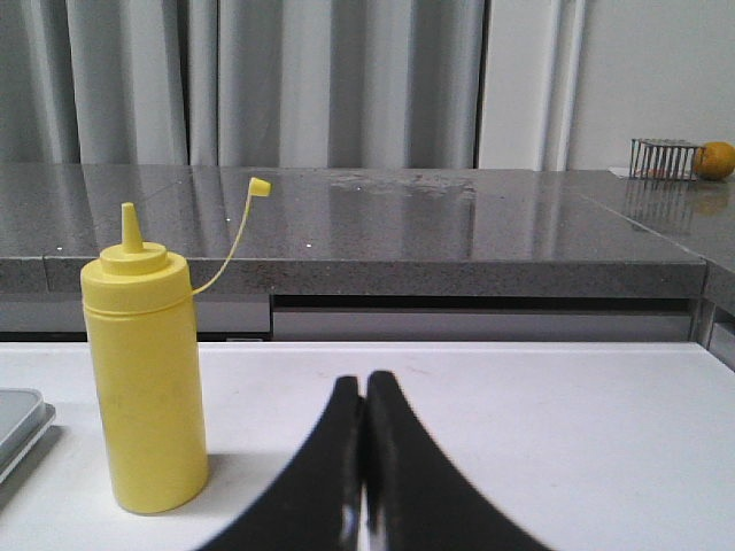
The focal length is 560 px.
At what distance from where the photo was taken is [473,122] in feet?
3.793

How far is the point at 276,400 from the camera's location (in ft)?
1.657

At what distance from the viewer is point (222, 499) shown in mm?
383

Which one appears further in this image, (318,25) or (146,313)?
(318,25)

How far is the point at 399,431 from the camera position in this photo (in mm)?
88

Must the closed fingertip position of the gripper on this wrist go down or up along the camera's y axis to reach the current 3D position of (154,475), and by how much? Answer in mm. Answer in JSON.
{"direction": "down", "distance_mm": 103}

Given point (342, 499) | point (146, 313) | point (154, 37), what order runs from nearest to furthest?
1. point (342, 499)
2. point (146, 313)
3. point (154, 37)

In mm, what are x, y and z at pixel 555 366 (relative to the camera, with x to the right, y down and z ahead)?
(190, 104, 565)

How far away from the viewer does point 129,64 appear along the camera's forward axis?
3.719 ft

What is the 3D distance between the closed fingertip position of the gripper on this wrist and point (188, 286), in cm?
26.2

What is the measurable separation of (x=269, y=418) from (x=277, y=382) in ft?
0.191

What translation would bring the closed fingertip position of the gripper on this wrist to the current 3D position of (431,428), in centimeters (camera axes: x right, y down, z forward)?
(5.2, 10.5, 34.8)

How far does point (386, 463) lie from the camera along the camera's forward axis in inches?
3.17

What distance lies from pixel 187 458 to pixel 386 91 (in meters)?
0.939

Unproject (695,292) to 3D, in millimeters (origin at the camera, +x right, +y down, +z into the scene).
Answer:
(343, 31, 591)

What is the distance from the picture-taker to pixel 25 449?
0.403 meters

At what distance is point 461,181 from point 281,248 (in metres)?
0.504

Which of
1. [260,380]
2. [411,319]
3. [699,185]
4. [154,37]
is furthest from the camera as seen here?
[154,37]

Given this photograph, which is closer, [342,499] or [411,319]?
[342,499]

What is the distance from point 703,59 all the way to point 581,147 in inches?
10.71

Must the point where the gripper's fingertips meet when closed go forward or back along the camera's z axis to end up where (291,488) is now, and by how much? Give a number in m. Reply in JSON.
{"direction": "back", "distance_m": 0.043}

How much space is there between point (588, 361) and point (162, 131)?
3.051 feet

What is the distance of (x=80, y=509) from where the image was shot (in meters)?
0.374

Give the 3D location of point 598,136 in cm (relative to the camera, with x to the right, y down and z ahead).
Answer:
(47.3, -25.4, 114.7)

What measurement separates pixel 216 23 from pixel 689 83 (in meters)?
0.928

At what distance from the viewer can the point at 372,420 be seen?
9.2cm

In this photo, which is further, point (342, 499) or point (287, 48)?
point (287, 48)
